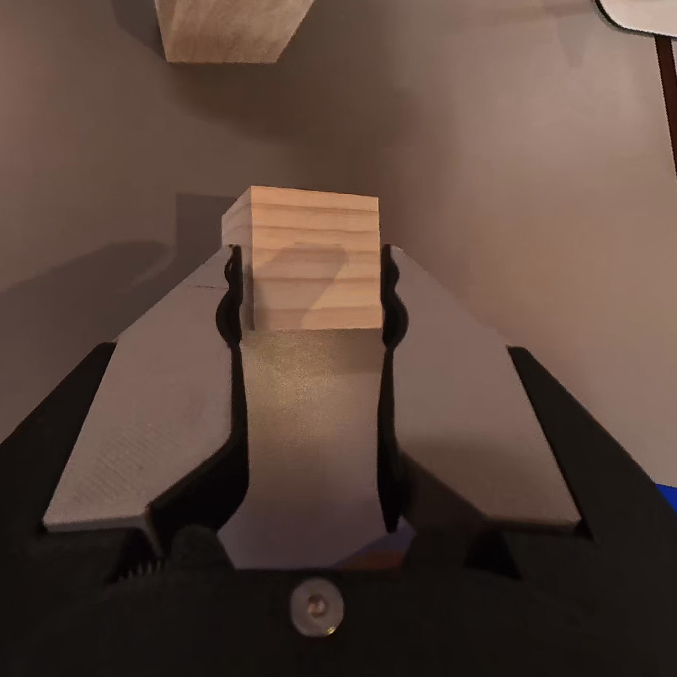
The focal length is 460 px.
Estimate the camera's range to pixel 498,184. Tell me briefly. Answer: 26.7 cm from the camera.
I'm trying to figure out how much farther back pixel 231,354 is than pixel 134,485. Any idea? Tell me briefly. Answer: Something like 2.5 cm.
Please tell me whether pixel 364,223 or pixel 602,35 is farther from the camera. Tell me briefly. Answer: Pixel 602,35 is further away.
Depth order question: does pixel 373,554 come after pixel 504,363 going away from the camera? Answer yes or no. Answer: Yes
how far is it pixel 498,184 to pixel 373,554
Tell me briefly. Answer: Looks like 21.3 cm.
